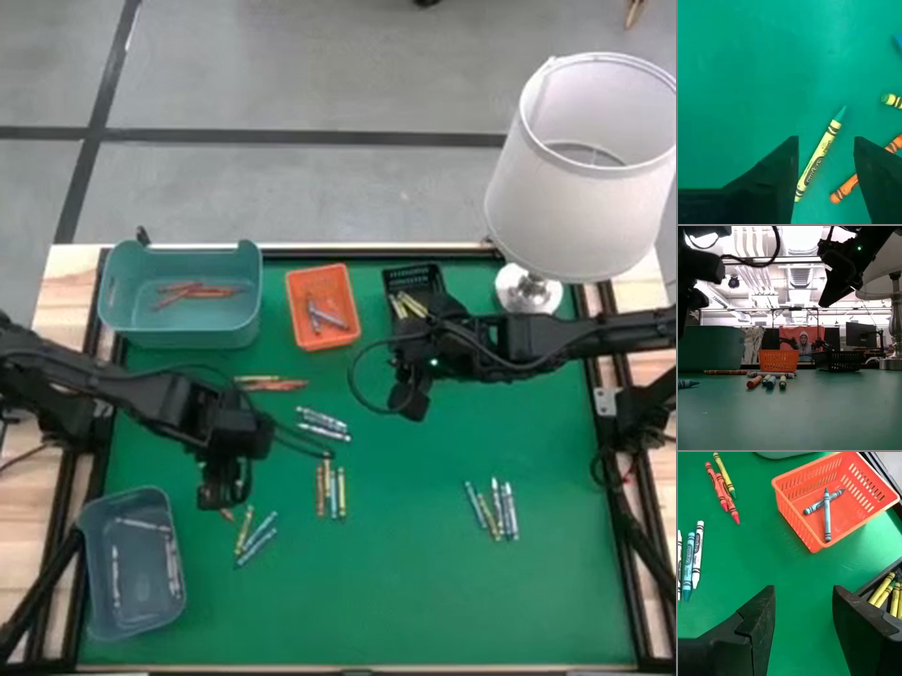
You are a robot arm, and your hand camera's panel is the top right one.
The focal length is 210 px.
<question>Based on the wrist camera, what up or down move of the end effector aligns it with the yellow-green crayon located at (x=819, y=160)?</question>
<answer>down by 44 mm</answer>
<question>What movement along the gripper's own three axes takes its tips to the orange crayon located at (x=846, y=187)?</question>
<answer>right by 23 mm / down by 69 mm / forward by 49 mm</answer>
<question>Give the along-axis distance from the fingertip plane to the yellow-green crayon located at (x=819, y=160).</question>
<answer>approx. 53 mm</answer>
